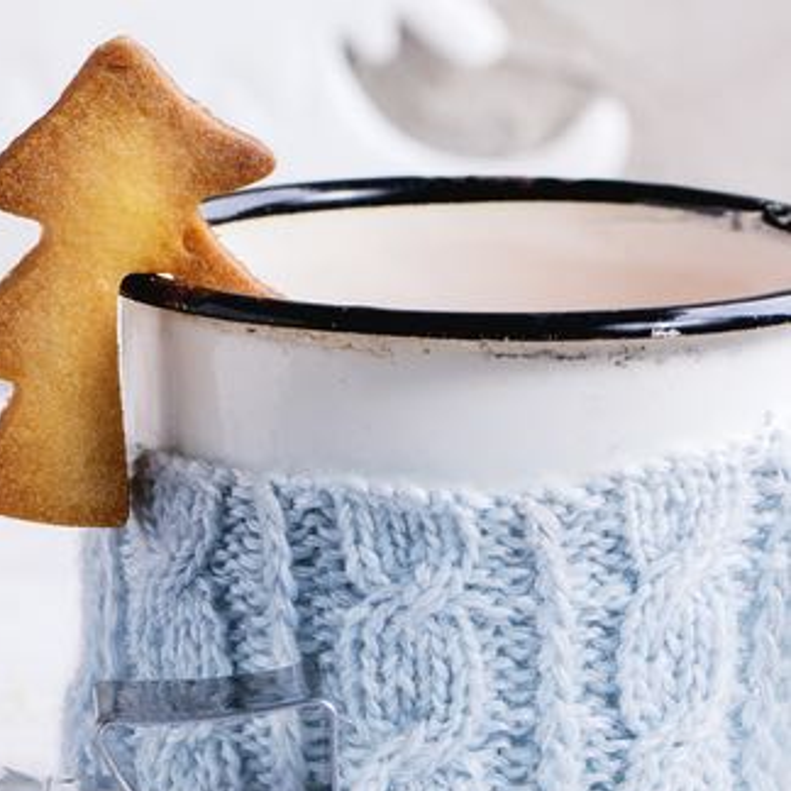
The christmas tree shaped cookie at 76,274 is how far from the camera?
0.429 m.
